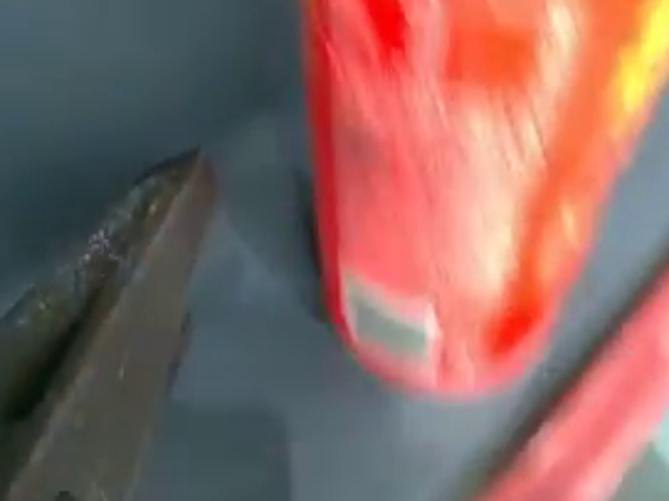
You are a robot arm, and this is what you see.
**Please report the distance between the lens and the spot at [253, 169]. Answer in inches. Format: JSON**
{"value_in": 10}

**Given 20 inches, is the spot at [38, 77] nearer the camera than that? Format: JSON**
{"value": true}

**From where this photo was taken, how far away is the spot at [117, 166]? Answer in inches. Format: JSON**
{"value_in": 10}

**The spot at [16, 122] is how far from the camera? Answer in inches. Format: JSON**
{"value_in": 10}

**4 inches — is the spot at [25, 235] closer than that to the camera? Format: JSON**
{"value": false}

